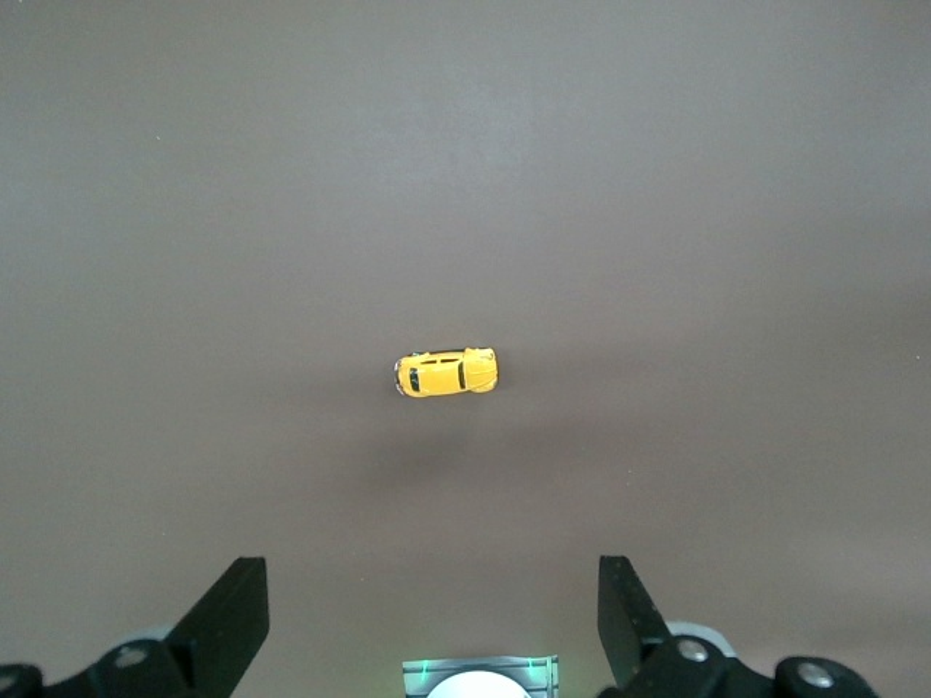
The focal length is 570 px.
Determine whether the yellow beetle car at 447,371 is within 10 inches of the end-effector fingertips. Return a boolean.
false
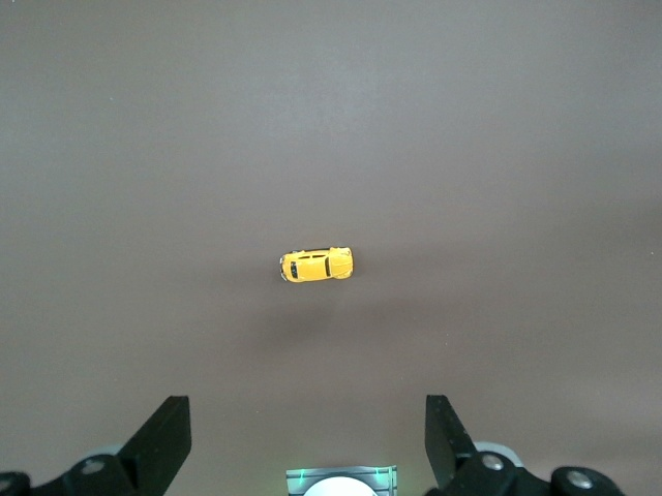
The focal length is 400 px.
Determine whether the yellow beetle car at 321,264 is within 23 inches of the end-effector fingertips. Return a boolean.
true
